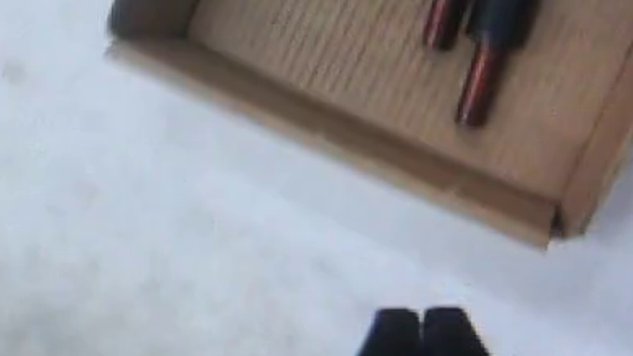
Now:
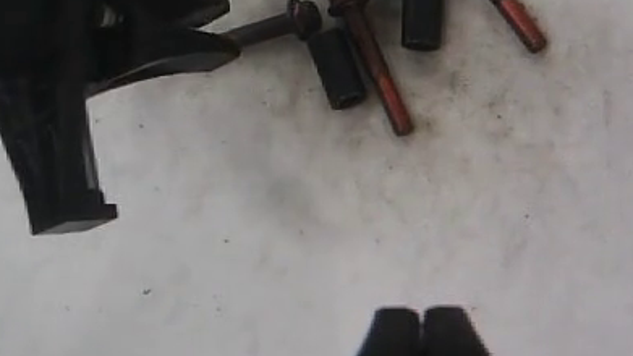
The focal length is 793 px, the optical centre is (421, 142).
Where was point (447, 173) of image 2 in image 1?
out of view
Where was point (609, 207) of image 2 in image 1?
out of view
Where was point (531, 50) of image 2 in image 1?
out of view
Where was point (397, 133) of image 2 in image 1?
out of view
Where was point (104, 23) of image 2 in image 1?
moved
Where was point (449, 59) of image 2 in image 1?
out of view
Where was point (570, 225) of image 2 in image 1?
out of view
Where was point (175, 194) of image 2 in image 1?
out of view
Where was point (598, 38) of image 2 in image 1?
out of view
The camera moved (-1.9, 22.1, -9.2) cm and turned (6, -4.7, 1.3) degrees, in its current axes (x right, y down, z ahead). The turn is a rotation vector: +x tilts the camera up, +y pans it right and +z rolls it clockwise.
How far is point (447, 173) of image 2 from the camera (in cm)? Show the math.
Match in image 1: out of view, so can't triangulate
Estimated depth: about 35.2 cm
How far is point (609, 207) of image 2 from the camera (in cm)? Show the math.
Match in image 1: out of view, so can't triangulate
Estimated depth: about 33.2 cm
